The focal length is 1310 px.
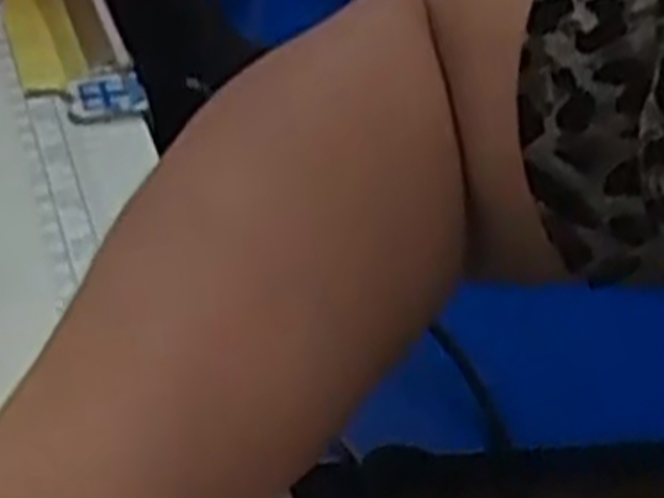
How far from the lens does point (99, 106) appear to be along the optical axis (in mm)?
449

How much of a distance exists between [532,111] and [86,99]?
0.600 ft

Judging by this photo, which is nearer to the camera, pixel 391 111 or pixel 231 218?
pixel 231 218

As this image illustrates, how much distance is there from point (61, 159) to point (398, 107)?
0.137 metres

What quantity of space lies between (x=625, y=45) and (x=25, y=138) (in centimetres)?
21.2

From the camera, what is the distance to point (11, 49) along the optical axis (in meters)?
0.483

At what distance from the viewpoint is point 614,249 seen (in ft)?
1.102

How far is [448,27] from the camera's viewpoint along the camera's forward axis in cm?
35.8

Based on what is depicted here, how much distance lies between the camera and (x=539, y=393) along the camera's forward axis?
0.545 m

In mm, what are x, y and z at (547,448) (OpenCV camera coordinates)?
(92, 86, 569)

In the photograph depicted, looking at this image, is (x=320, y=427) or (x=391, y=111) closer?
(x=320, y=427)

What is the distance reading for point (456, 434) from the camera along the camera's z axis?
548mm

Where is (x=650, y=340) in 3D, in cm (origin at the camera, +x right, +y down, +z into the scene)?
(13.0, 3.8, 54.9)

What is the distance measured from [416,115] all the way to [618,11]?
5.6cm

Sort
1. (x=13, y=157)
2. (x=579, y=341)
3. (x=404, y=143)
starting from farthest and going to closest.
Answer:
(x=579, y=341) → (x=13, y=157) → (x=404, y=143)

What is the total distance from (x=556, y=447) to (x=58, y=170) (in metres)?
0.261

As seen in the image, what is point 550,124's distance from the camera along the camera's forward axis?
323 millimetres

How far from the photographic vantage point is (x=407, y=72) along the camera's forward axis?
0.350 metres

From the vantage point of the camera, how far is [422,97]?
34.3cm

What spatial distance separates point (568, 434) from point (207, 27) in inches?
19.33

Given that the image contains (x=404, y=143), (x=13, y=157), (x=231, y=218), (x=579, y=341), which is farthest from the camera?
(x=579, y=341)

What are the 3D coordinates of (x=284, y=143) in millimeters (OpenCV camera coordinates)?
(-12, -25, 317)

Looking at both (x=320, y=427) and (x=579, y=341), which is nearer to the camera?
(x=320, y=427)
